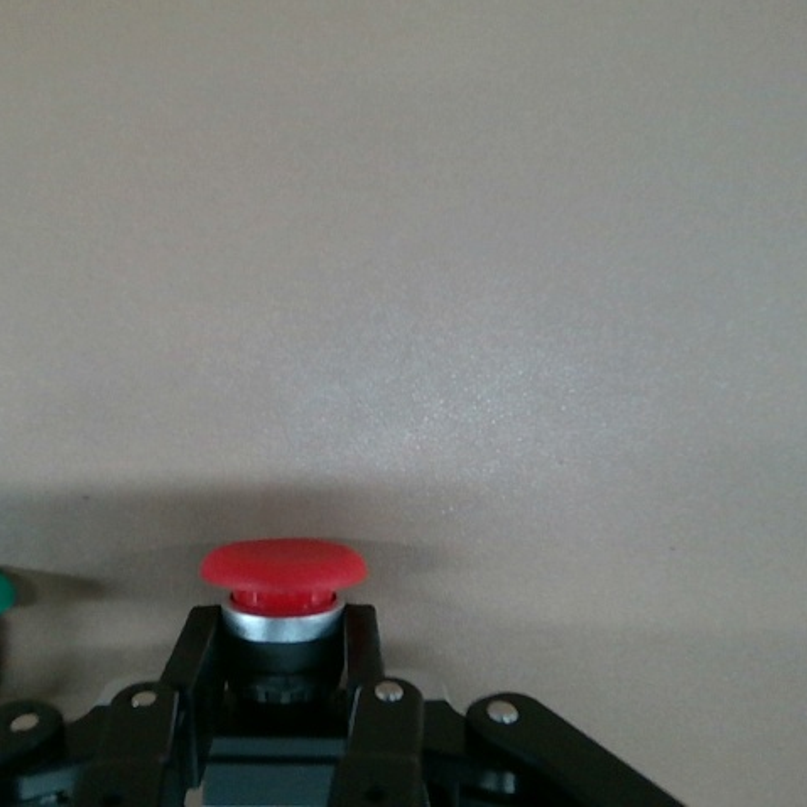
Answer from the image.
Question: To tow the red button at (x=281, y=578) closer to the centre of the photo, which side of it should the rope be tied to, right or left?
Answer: right

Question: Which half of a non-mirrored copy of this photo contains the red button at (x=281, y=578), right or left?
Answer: left

